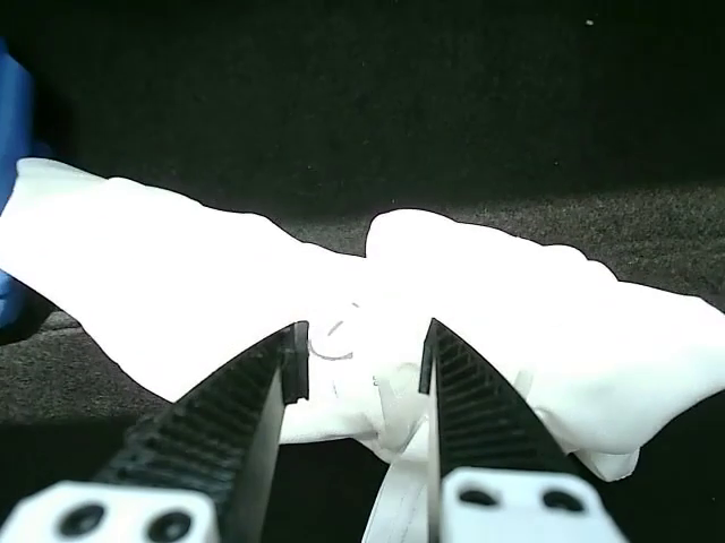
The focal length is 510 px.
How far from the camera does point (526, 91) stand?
22.6 centimetres

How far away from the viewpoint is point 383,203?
228mm

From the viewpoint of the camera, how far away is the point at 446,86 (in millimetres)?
226

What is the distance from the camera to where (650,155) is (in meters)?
0.23

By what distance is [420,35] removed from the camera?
22.5 centimetres

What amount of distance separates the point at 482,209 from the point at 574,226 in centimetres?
4.1

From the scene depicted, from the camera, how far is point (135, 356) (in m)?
0.22

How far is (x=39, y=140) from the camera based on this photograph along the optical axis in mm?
231

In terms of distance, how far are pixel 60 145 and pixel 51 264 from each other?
0.05 meters

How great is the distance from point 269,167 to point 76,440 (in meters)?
0.15

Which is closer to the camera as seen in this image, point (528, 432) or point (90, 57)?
point (528, 432)

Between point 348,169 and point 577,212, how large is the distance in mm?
102

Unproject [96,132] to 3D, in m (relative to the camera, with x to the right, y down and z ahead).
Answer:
(-0.113, -0.058, 0.231)

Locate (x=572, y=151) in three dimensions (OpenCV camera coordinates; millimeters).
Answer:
(97, -49, 226)

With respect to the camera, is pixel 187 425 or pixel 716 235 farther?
pixel 716 235

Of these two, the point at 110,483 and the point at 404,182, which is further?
the point at 404,182

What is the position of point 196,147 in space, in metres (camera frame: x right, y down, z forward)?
(-0.068, -0.052, 0.230)

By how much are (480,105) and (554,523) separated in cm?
18.8

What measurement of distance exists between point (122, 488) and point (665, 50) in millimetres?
258

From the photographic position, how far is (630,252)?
0.23m

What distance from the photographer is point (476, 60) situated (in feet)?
0.74
